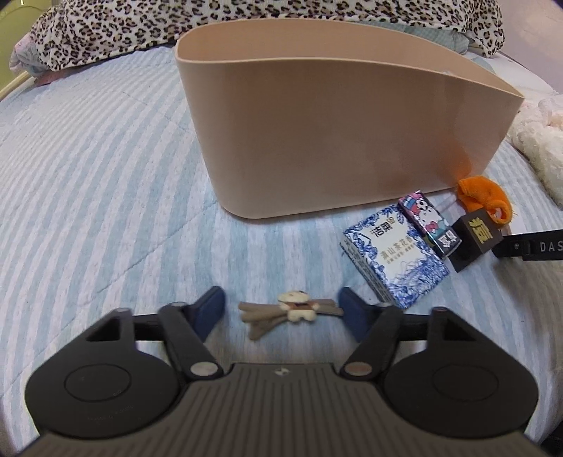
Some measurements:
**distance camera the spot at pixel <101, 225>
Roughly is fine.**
174 millimetres

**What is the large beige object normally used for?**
It is normally used for holding or storing things.

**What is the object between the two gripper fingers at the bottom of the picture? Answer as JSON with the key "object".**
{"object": "small tan item with a pale piece in the middle"}

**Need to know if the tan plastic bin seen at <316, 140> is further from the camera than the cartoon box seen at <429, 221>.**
No

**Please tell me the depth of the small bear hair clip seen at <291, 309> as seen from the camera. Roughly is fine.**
141 millimetres

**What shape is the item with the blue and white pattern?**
It is a flat rectangular box.

